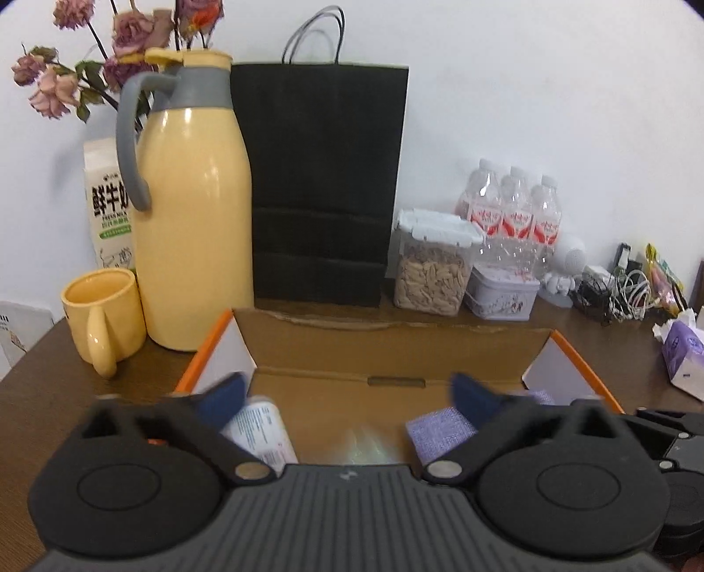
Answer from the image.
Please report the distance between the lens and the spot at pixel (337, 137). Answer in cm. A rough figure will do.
Approx. 37 cm.
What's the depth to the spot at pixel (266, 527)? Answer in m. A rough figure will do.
Approx. 0.04 m.
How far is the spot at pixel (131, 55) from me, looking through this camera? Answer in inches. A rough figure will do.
Approx. 9 in.
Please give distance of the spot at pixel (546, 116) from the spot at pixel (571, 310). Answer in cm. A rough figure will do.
Approx. 36 cm.
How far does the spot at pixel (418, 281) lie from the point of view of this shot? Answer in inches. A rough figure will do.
Approx. 17 in.
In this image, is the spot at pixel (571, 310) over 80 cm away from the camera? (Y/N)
N.
